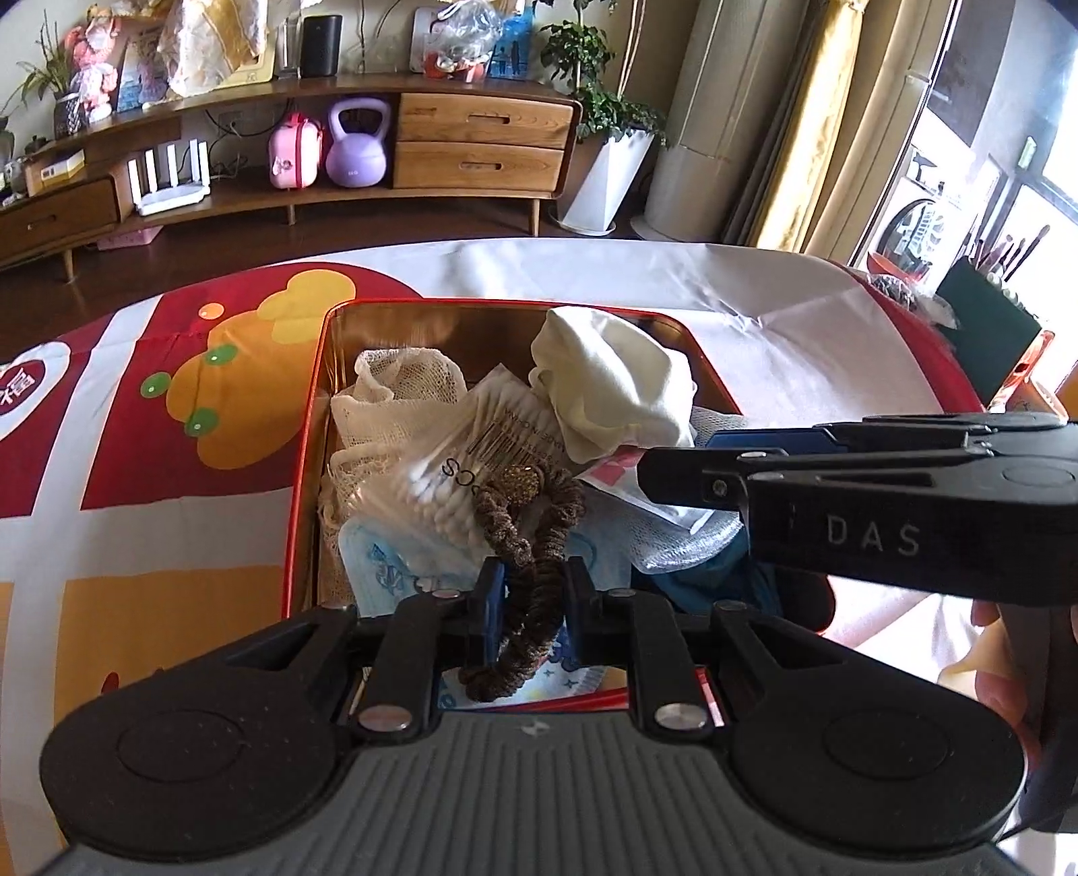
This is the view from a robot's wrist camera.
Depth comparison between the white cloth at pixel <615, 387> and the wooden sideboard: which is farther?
The wooden sideboard.
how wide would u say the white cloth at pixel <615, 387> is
6.1 cm.
